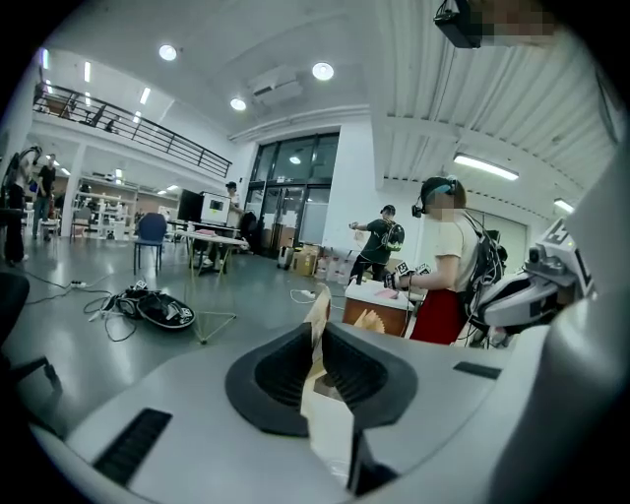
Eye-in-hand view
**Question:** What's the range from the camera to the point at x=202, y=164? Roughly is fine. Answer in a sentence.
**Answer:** The z-distance from the camera to the point at x=202, y=164 is 4.2 m.

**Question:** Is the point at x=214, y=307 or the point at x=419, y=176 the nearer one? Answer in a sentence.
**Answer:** Looking at the point at x=214, y=307 and the point at x=419, y=176, the camera sits closer to the point at x=214, y=307.

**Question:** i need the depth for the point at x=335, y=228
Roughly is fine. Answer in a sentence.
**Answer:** From where the picture was taken, the point at x=335, y=228 is about 3.8 m away.

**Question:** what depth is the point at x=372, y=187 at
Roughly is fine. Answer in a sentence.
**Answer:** As far as I can tell, the point at x=372, y=187 is 3.4 m from the camera.

